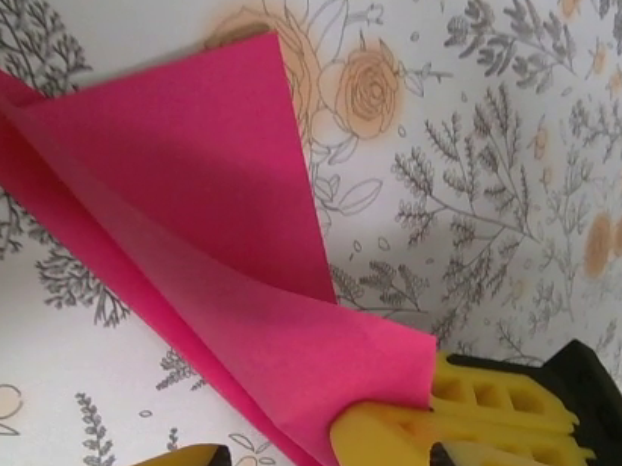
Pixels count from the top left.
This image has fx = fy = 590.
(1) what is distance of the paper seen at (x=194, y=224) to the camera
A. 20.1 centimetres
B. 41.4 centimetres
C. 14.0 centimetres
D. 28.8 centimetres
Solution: C
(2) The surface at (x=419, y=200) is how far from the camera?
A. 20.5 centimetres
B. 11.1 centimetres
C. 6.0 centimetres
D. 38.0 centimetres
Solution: A
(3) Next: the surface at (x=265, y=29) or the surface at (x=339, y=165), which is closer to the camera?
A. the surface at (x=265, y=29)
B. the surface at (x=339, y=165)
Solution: A
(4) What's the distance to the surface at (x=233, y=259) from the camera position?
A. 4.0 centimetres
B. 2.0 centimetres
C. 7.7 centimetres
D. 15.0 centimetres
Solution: D
